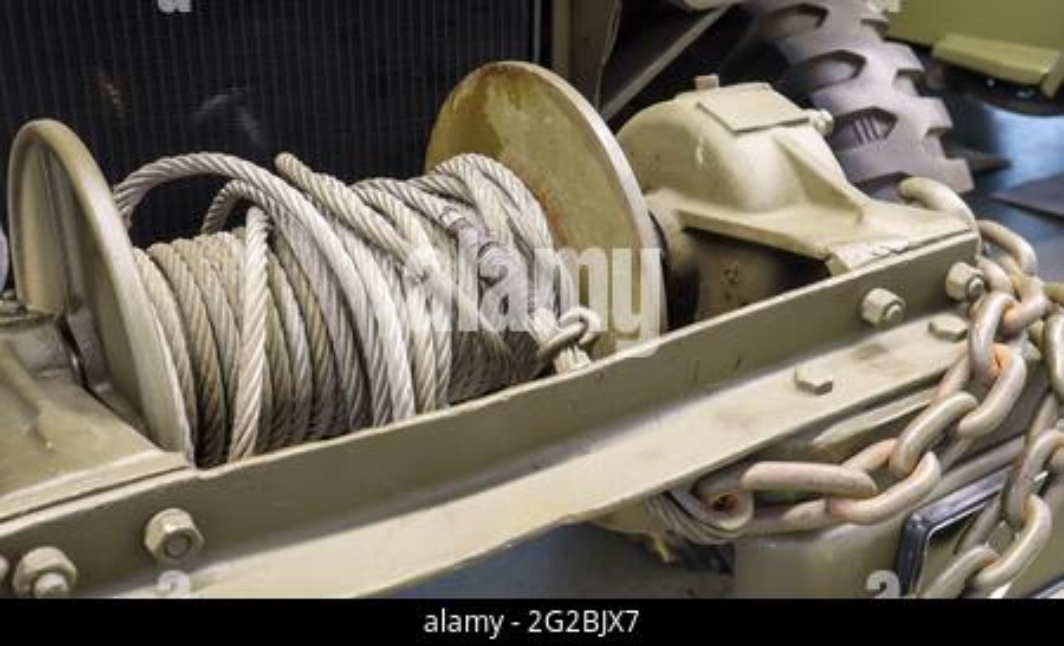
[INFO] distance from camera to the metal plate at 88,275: 4.0 ft
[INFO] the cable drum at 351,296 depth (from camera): 4.1 ft
